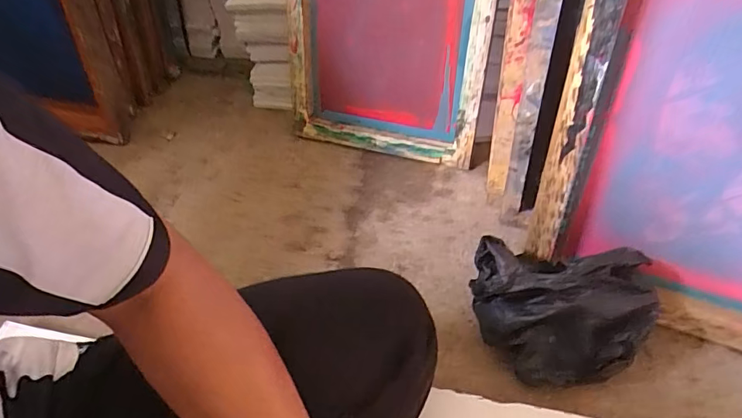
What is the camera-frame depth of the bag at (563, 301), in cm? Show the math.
Opposite edges: (472, 310), (659, 310)
True size across the line of sight ≈ 22.7 cm
Size in pixels = 659 − 472 = 187 px
Focal length ≈ 460 px
Distance from the camera = focal length × true size ÷ size in pixels = 460 × 22.7 ÷ 187 = 55.8 cm
